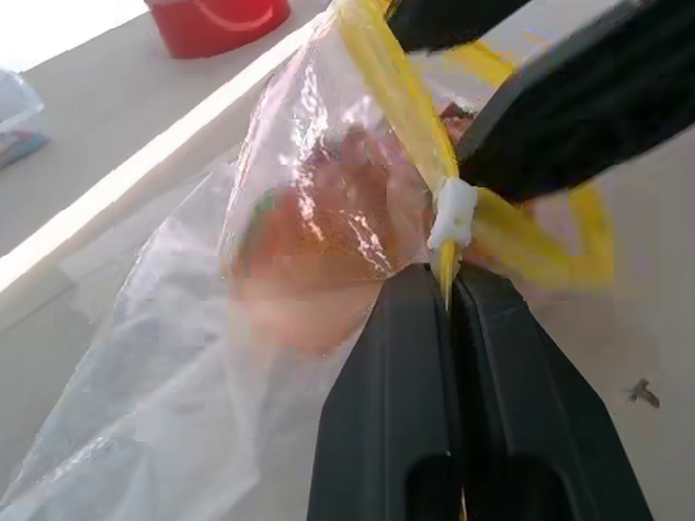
Guess how far pixel (613, 37) is from the lens. I need it in meters. Answer in JSON.
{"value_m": 0.089}
How far away from the viewer does pixel (528, 195) sit? I need it in meters. Answer in JSON.
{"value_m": 0.115}
Out of pixel (213, 91) and pixel (636, 331), which one is the farther away? Answer in JSON.
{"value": "pixel (213, 91)"}
Estimate the distance between the camera and pixel (670, 132). I need it in meters. Answer in JSON.
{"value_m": 0.102}
Could you estimate how far pixel (392, 287) is from the camera? I need it in meters. Answer in JSON.
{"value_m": 0.084}
How far from the camera would you say pixel (520, 94) is? I need it in meters. Answer in JSON.
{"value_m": 0.098}
